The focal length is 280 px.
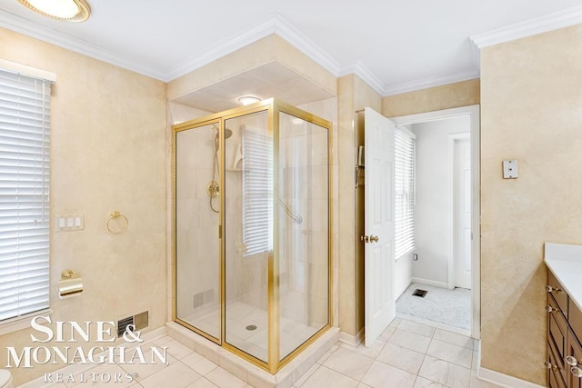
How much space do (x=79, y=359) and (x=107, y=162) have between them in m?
1.51

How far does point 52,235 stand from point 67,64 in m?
1.24

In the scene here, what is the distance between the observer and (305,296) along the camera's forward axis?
2373 mm

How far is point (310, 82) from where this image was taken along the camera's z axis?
2.21 metres

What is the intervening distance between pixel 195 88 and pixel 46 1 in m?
1.01

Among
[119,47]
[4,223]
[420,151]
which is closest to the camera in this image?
[4,223]

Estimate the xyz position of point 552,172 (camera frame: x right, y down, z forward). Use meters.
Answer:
(1.65, -0.14, 1.77)

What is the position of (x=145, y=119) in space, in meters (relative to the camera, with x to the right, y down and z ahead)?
(-1.30, -0.67, 2.51)

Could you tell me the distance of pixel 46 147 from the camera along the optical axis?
1.94 m

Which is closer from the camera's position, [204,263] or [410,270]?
[204,263]

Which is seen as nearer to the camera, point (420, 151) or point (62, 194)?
point (62, 194)

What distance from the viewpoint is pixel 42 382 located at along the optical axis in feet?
6.31

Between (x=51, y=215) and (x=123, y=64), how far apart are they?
1.31m

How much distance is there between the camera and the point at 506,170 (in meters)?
1.89

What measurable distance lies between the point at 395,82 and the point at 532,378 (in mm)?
2623

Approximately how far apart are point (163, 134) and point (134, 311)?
1598 mm

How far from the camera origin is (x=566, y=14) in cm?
171

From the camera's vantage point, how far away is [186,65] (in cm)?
241

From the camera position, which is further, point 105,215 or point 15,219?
point 105,215

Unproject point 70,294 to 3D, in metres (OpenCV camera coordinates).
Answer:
(-1.54, 0.70, 1.96)

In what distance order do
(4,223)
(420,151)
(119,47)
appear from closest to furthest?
1. (4,223)
2. (119,47)
3. (420,151)

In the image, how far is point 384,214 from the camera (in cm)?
272

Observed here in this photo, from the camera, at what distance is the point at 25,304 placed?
1.85 meters
